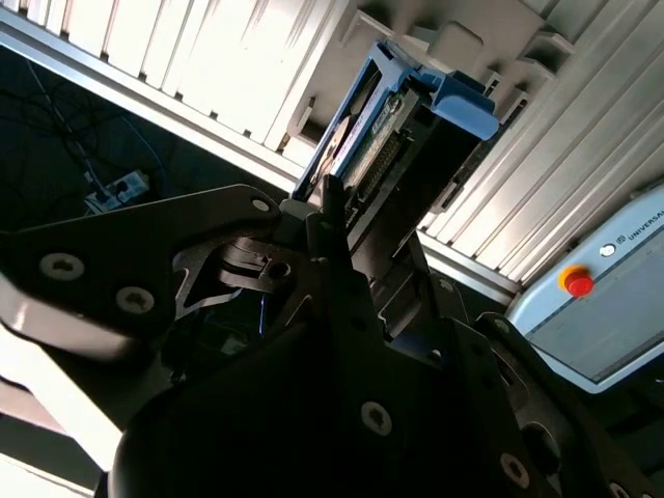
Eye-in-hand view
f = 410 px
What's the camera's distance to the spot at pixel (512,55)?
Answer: Approx. 40.0 cm
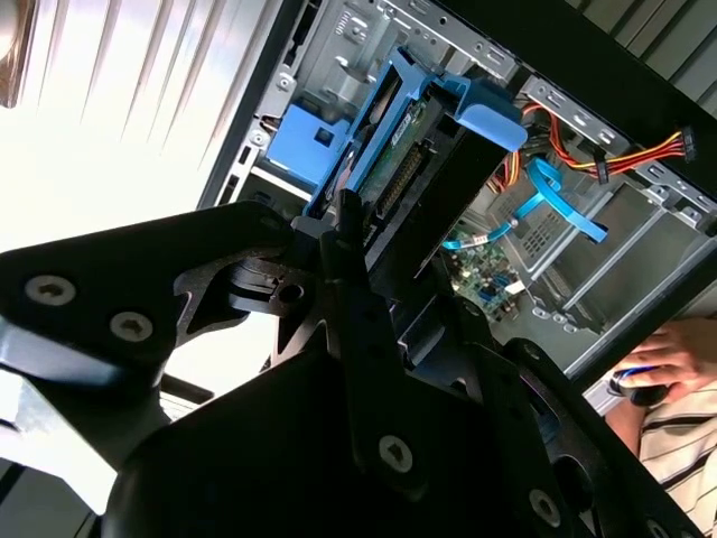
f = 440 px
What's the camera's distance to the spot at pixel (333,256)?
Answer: Approx. 11.1 cm
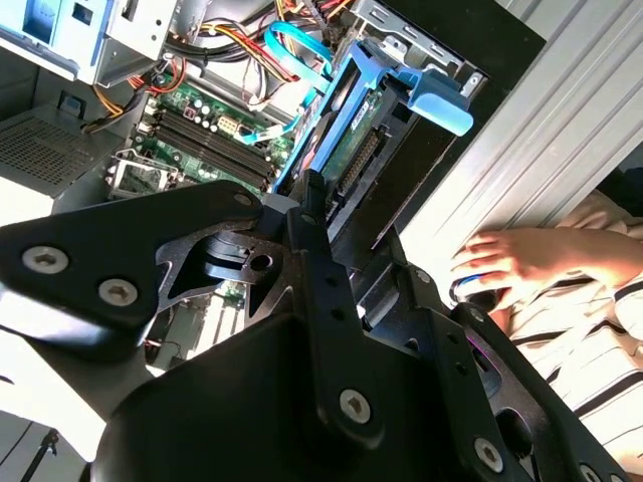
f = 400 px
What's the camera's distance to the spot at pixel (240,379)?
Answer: Approx. 6.7 cm
